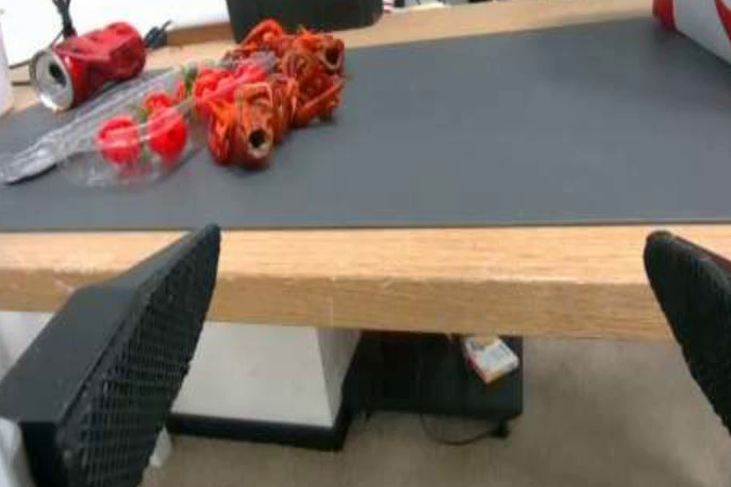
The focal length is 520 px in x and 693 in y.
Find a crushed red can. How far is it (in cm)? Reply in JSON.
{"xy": [86, 61], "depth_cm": 57.7}
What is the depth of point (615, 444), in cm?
116.4
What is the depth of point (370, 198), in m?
0.28
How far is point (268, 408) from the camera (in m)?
1.28
